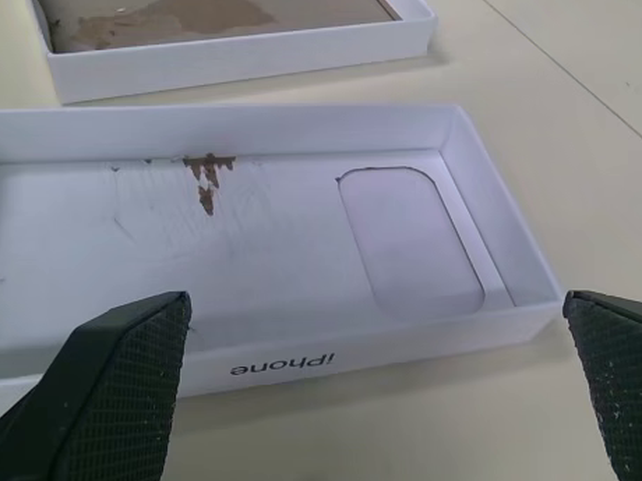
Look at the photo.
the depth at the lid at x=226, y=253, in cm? 19.4
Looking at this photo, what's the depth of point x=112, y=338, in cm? 7.3
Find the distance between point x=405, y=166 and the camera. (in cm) 23.9
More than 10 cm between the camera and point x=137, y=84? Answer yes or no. Yes.
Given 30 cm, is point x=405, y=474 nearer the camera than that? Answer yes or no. Yes.
